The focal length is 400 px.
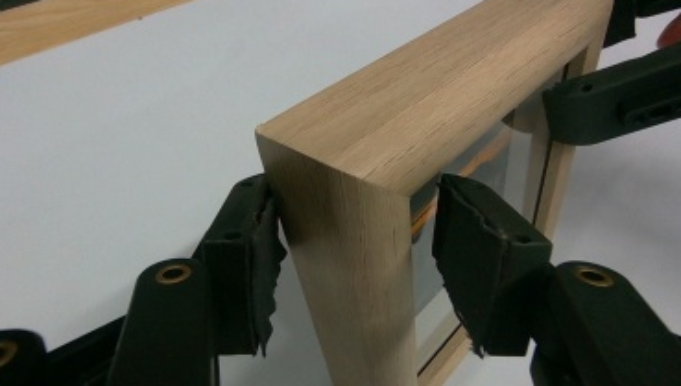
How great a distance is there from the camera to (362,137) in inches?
2.95

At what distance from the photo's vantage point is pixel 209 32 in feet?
0.92

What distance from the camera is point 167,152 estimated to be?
0.704 feet

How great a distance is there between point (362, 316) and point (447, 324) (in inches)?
2.44

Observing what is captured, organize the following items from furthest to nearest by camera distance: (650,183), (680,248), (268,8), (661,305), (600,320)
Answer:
(268,8) → (650,183) → (680,248) → (661,305) → (600,320)

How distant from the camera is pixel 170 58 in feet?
0.85

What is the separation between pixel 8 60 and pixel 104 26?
0.229 ft

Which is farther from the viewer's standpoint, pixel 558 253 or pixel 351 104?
pixel 558 253

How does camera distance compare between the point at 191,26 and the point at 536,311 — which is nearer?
the point at 536,311

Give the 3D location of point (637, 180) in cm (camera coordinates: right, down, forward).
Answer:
(18.0, -0.8, 25.1)

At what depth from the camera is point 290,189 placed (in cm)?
8.4

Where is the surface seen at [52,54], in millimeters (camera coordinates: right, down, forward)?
(-185, -89, 247)

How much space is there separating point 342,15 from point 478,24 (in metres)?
0.23

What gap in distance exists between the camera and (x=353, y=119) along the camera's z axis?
8.0cm

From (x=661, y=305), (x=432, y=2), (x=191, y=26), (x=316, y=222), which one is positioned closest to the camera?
(x=316, y=222)

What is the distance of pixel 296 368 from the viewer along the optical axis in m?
0.16

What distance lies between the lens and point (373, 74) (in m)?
0.09

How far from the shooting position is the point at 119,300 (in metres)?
0.17

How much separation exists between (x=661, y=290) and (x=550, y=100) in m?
0.15

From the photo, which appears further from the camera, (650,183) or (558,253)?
(650,183)

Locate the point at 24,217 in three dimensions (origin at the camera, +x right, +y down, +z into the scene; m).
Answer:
(-0.150, 0.011, 0.182)

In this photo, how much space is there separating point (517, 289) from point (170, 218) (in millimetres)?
167

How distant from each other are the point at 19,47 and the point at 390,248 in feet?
1.09
